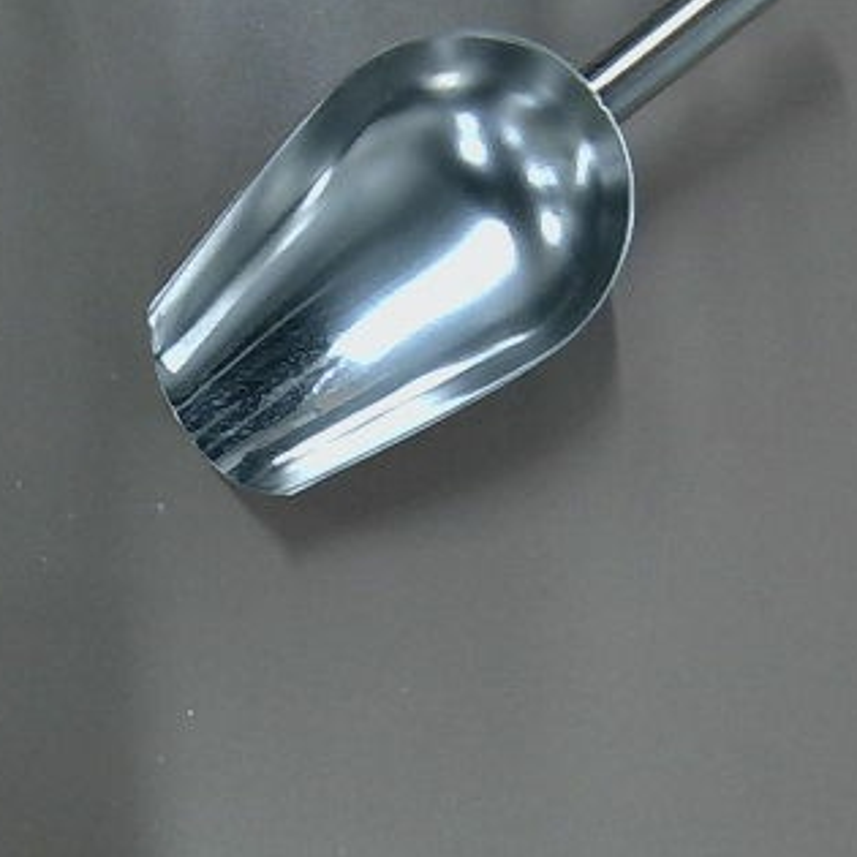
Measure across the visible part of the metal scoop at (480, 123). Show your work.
Real size ≈ 8.8 cm
Edges: (396, 46), (627, 258)
Apparent size = √((627 - 396)² + (258 - 46)²) = 314 px
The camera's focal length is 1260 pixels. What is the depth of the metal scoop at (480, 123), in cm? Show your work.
Depth = focal length · real size / apparent size = 1260 · 8.8 / 314 = 35.3 cm
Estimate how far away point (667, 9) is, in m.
0.35
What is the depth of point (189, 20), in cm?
39.2
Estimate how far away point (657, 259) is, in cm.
38.3
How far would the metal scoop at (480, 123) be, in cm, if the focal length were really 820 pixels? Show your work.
Depth = focal length · real size / apparent size = 820 · 8.8 / 314 = 23.0 cm
